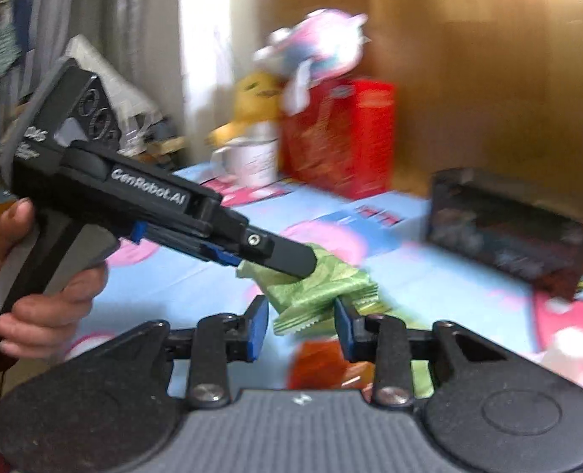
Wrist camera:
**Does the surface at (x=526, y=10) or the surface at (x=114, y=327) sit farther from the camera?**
The surface at (x=526, y=10)

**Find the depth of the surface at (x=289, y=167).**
609 mm

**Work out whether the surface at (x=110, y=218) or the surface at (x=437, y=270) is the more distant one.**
The surface at (x=437, y=270)

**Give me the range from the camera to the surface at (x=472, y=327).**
189 mm

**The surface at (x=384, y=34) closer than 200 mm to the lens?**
Nope

